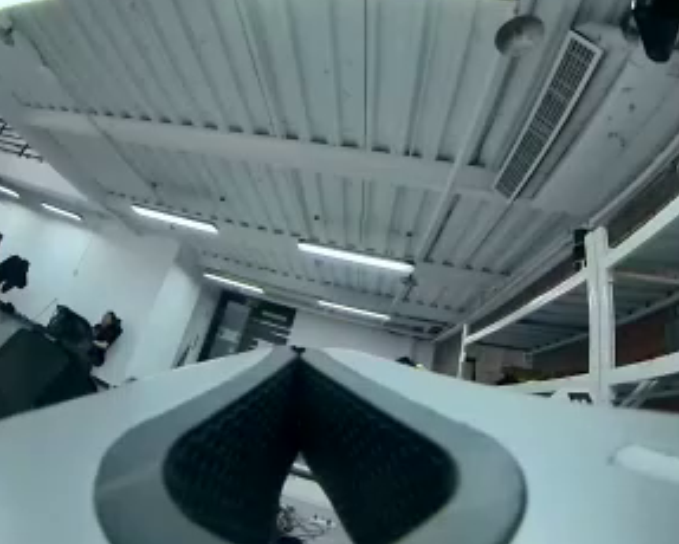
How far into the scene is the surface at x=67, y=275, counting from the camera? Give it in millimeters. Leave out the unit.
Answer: 5575
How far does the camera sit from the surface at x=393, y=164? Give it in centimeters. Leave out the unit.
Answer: 252.2
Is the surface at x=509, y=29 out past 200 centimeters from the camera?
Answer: No.
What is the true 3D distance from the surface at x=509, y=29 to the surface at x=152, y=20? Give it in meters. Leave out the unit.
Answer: 2.056
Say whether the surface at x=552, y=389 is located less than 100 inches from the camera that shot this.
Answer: Yes.
